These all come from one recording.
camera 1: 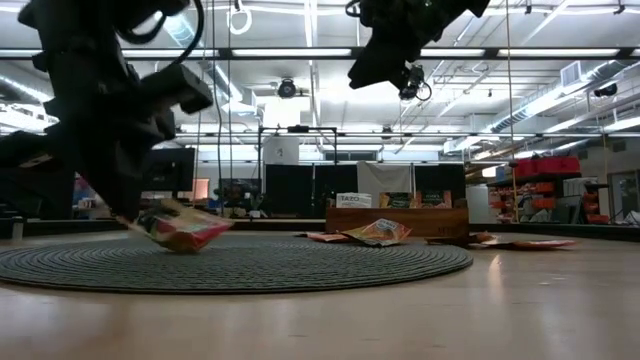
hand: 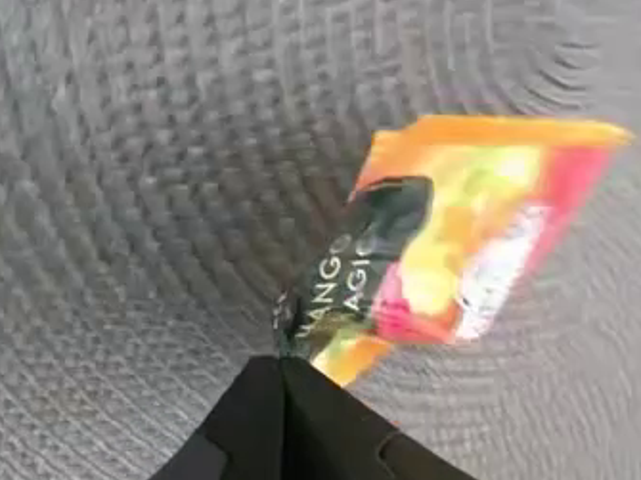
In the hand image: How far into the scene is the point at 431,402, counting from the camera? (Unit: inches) 6.5 in
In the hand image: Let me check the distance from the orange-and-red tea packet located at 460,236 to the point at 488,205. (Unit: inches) 0.3 in
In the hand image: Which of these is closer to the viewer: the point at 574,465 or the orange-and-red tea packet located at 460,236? the orange-and-red tea packet located at 460,236
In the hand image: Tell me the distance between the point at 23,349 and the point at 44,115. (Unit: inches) 1.7 in
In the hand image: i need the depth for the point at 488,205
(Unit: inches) 4.5 in
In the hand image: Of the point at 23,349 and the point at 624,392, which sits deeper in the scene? the point at 624,392
